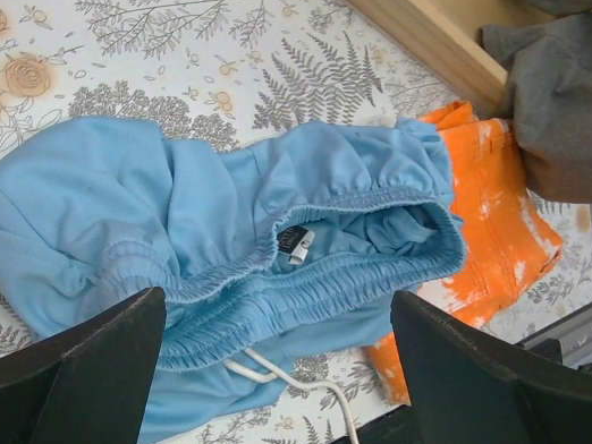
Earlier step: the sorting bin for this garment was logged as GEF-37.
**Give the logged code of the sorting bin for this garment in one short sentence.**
The sorting bin was logged as GEF-37.

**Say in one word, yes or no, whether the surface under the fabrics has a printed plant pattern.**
Yes

**So how far away from us is the spot at pixel (525, 1) in this picture? Round it.**
0.59m.

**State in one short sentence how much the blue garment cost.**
I can't tell from the photo how much the blue garment cost.

**Which has the larger depth value, the shorts at (269, 254) or the spot at pixel (225, 161)?**
The spot at pixel (225, 161).

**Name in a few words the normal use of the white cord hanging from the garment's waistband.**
Tightening the waistband

**Who's closer to the camera, the spot at pixel (22, 283) or the spot at pixel (433, 319)?**
The spot at pixel (433, 319).

